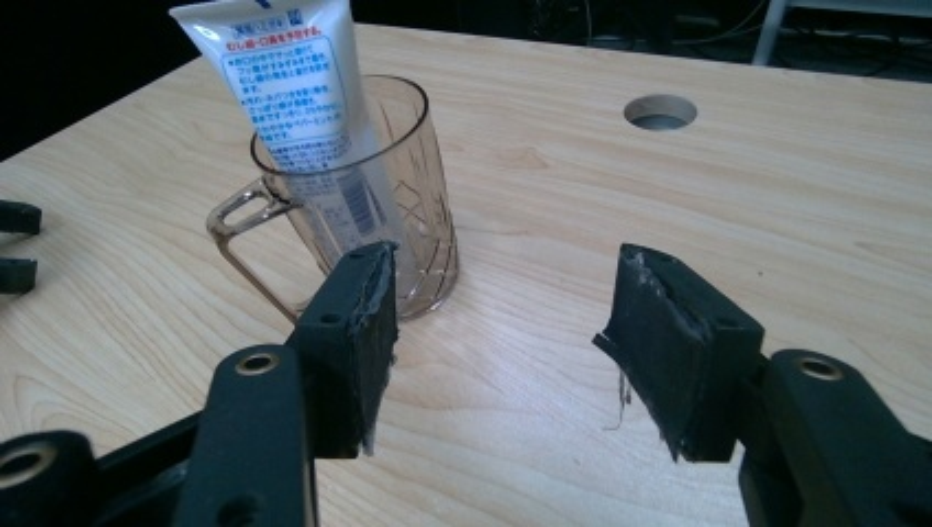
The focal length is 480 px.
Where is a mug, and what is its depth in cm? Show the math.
Location: (379, 203)
Endpoints: (207, 229), (445, 186)
Size in the image = sqrt((445 - 207)^2 + (229 - 186)^2) = 242 px
Physical size ≈ 10.0 cm
Depth = focal length * physical size / size in the image = 480 * 10.0 / 242 = 19.8 cm
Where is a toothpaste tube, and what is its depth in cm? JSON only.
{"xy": [275, 45], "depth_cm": 16.1}
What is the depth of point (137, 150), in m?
0.44
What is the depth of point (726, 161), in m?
0.29
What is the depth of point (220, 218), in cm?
19.3
